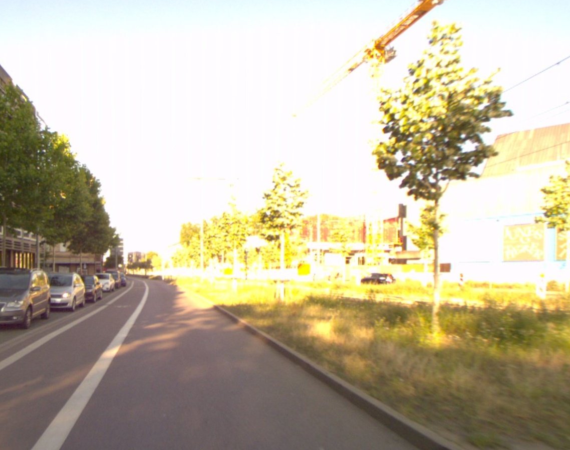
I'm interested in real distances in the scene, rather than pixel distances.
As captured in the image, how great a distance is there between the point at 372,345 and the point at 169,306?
12.5 meters

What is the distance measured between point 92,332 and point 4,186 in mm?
7182

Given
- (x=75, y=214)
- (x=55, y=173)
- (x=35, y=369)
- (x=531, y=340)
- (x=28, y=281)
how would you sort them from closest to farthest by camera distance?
(x=35, y=369), (x=531, y=340), (x=28, y=281), (x=55, y=173), (x=75, y=214)

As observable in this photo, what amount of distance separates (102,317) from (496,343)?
39.5 ft

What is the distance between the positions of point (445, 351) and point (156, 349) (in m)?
5.49

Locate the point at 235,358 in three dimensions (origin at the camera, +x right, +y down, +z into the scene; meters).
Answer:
(-0.96, 2.49, 8.39)

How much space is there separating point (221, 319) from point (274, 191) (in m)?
6.98

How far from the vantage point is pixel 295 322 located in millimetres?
13361

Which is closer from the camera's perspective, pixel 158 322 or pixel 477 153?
pixel 477 153

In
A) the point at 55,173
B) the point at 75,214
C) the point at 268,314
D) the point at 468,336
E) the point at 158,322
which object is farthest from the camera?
the point at 75,214

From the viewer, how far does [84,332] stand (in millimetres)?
11333

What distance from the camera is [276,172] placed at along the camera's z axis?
65.1ft

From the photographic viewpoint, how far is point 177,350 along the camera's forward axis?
915 cm

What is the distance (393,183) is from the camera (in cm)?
997

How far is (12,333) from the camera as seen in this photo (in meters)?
10.6

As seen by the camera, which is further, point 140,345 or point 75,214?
point 75,214

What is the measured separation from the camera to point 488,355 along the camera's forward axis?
28.4 ft

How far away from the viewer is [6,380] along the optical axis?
610 centimetres

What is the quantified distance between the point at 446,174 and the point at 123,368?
6.75 m

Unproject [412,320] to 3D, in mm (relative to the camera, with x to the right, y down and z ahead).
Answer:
(2424, 2000, 10169)

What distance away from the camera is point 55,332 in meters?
11.3

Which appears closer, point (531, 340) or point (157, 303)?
point (531, 340)

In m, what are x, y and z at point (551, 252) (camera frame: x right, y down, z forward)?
(28.47, 3.67, 61.53)
